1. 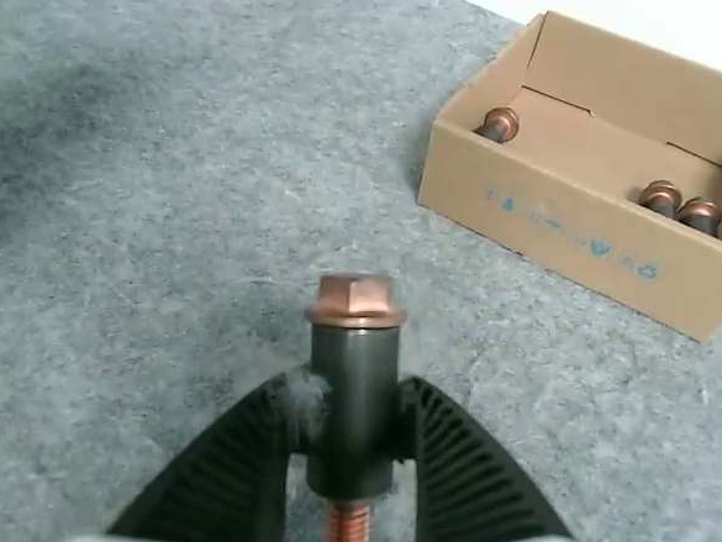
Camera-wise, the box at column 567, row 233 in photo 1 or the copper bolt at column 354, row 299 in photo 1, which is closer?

the copper bolt

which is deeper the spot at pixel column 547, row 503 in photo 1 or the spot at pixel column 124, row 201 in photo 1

the spot at pixel column 124, row 201 in photo 1

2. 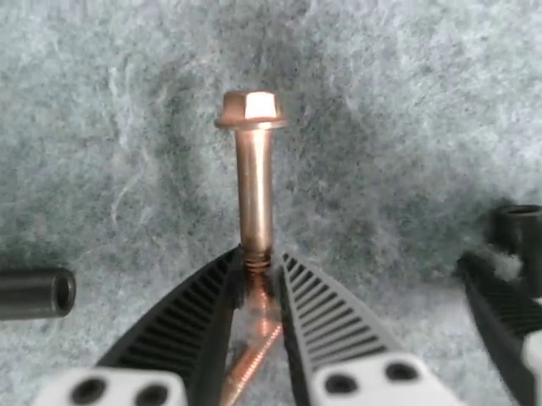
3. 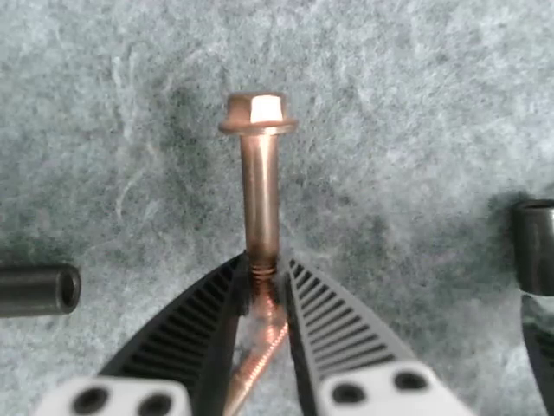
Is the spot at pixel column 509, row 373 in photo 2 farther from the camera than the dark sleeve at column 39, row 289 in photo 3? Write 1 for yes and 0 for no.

0

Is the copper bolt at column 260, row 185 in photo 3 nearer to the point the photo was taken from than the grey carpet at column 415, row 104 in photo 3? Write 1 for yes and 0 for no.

1

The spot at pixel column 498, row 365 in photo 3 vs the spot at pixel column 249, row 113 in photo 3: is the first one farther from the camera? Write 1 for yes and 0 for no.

1

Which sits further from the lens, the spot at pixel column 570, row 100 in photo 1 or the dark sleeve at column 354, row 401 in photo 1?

the spot at pixel column 570, row 100 in photo 1

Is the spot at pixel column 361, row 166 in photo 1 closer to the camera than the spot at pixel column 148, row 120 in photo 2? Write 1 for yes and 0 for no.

0

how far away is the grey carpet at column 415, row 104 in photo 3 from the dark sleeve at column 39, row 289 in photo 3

148 mm

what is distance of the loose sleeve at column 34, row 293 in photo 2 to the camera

133 mm

